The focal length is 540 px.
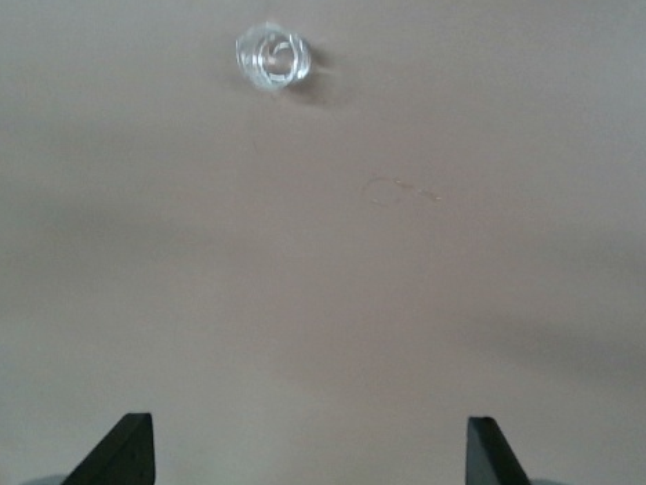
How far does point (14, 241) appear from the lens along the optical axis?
57.9cm

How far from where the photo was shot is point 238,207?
51.8cm

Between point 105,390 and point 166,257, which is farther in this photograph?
point 105,390

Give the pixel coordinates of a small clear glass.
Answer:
(271, 57)

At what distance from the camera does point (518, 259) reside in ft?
1.566

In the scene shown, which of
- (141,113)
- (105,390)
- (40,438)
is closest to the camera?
(141,113)

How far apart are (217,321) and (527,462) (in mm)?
346

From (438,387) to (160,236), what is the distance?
0.315 m

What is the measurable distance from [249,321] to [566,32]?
392 mm

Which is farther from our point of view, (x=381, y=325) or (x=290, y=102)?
(x=381, y=325)

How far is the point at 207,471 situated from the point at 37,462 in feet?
0.714

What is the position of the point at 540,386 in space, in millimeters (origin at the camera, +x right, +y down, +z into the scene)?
(210, 139, 506)

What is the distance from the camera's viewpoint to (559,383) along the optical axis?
1.647ft

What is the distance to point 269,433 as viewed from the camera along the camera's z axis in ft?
1.910

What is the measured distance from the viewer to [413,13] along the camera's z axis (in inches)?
17.22

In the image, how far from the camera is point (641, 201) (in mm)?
442

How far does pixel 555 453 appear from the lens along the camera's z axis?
523mm

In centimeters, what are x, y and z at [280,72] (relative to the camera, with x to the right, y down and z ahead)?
(-3.7, -15.0, 47.1)
